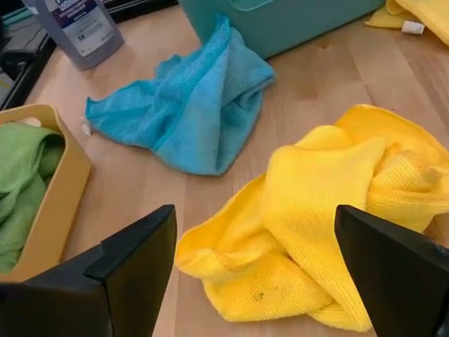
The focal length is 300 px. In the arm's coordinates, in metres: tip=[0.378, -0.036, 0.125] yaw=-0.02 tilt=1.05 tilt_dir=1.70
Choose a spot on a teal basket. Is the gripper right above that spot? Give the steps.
Teal basket: pixel (276, 23)
Spot straight below the gripper: (292, 311)
Offset right in the image: about 0.024 m (measured in the arm's xy plane; from this camera angle, the point appears left of the landing spot)
Offset up in the image: about 0.288 m
Image right, in the arm's axes = (cos(yaw), sin(yaw)) = (cos(-0.02), sin(-0.02)) = (1.000, -0.020)
Image up, in the arm's axes = (-sin(yaw), cos(yaw)) = (0.020, 1.000)
Move = offset right * image right + offset up * image up = 0.024 * (1.000, -0.020) + 0.288 * (0.020, 1.000) = (0.030, 0.288) m
New position = tip + move = (0.378, -0.036) + (0.030, 0.288) = (0.408, 0.252) m
Distance to move = sqrt(0.030^2 + 0.288^2) = 0.290 m
Lined up (within 0.02 m)? 0.290 >= 0.02, so no
